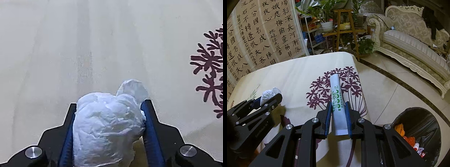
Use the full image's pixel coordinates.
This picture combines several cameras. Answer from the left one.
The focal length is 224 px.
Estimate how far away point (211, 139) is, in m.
0.131
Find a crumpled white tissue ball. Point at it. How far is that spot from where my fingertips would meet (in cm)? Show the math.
Where the fingertips would meet: pixel (109, 113), depth ≈ 13.1 cm
Crumpled white tissue ball: pixel (105, 136), depth ≈ 8.8 cm
Forward = object depth − fingertip depth = 8.8 − 13.1 = -4.3 cm
Right of the fingertips ≈ -0.1 cm
Down from the fingertips ≈ -0.1 cm
Distance = √(forward² + right² + down²) = √((-4.3)² + (-0.1)² + (-0.1)²) = 4.3 cm
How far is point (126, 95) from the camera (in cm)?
10.8
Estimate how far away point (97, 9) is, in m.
0.228
